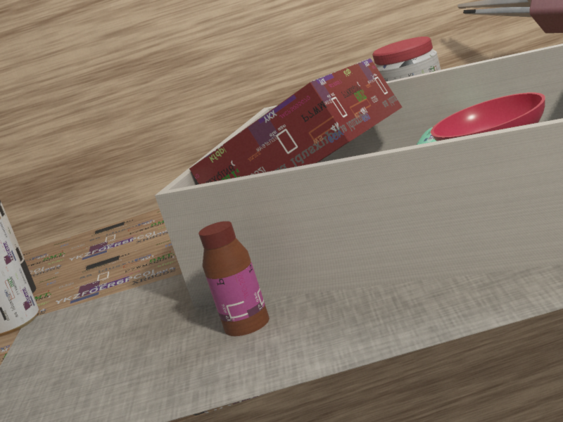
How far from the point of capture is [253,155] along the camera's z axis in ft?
2.732

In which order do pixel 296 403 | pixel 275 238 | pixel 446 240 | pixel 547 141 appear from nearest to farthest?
pixel 547 141
pixel 446 240
pixel 275 238
pixel 296 403

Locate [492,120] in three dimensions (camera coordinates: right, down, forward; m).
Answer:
(0.203, -0.087, 0.829)

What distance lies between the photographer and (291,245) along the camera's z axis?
78.9cm

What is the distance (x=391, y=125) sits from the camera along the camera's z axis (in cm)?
102.1

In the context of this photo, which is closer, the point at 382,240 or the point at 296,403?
the point at 382,240

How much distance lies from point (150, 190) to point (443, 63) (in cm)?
50.1

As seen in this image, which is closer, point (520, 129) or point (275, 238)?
point (520, 129)

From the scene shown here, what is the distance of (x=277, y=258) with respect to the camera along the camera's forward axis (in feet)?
2.624

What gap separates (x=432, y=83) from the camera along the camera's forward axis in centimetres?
98.5

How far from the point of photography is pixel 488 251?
2.388ft

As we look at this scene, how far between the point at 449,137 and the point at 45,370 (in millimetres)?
431

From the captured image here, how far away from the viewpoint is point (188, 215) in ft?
2.671

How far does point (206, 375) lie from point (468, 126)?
1.144ft

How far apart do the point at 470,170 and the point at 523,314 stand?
128mm

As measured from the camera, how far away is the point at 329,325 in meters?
0.728

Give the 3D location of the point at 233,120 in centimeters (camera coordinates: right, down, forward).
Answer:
(-7.5, -14.0, 133.6)
